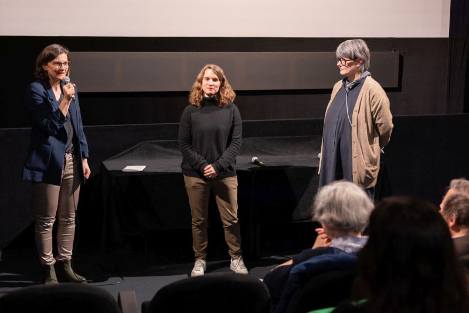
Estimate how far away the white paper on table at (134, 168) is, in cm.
411.3
